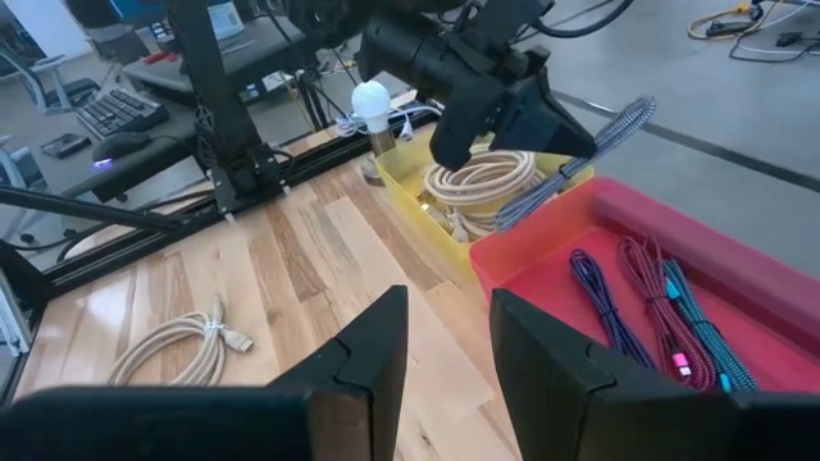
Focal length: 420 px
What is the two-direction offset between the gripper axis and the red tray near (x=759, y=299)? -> right 0.279 meters and down 0.118 meters
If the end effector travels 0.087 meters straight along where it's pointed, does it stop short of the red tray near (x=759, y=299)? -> yes
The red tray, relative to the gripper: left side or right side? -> right
